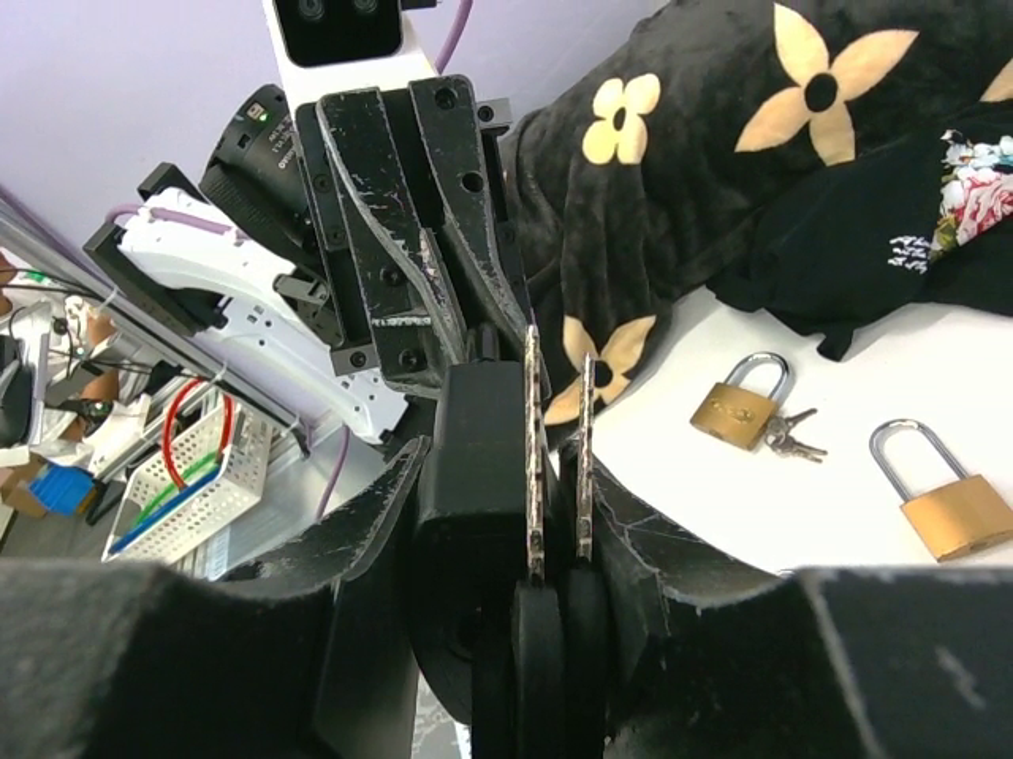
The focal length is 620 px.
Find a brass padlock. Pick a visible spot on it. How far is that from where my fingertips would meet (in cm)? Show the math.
Where the fingertips would meet: pixel (498, 451), depth ≈ 14.9 cm
Brass padlock: pixel (961, 517), depth ≈ 42.3 cm
Forward = object depth − fingertip depth = 42.3 − 14.9 = 27.4 cm
Right of the fingertips ≈ 31.7 cm
Down from the fingertips ≈ 7.8 cm
Straight-line distance = √(forward² + right² + down²) = √(27.4² + 31.7² + 7.8²) = 42.6 cm
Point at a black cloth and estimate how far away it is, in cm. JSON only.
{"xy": [842, 253], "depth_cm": 51.8}
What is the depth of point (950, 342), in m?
0.510
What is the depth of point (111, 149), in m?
0.697
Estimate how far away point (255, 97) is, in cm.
26.4
